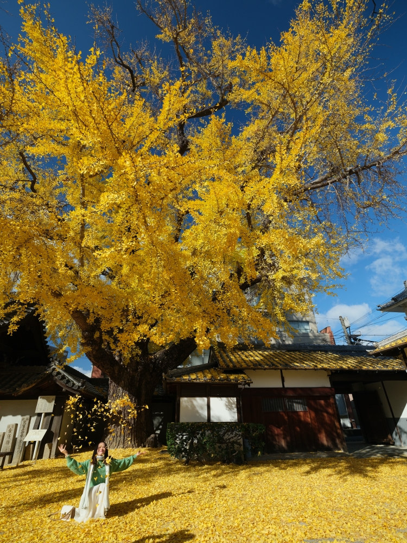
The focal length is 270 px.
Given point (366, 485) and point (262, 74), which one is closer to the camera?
point (366, 485)

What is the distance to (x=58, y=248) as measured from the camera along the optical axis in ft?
22.0

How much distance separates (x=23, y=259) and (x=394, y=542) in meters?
8.15

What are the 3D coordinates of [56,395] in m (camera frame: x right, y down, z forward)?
(-5.39, 4.51, 9.84)

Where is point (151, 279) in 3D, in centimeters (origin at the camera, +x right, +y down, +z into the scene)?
(-132, 21, 677)

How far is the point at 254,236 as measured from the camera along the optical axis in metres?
8.19

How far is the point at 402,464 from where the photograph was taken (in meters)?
7.48

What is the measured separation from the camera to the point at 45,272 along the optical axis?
663 centimetres

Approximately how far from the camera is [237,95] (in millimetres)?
11430

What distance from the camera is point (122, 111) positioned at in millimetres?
6969

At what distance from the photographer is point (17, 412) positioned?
33.0ft

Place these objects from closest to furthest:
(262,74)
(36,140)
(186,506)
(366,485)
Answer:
(186,506), (366,485), (36,140), (262,74)

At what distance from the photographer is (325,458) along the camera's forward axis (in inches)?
332

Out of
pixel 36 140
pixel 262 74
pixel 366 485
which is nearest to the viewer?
pixel 366 485

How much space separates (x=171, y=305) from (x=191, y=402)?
432 cm

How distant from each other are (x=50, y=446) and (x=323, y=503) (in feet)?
27.9

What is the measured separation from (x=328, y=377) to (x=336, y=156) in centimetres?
822

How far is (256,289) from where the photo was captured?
11359 millimetres

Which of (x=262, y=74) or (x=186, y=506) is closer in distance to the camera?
(x=186, y=506)

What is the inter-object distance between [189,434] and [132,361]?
10.4 ft

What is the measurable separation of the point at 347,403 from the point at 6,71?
1187 inches

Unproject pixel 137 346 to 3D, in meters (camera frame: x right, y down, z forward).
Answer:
(-2.38, 2.67, 9.64)

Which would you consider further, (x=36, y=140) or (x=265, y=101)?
(x=265, y=101)
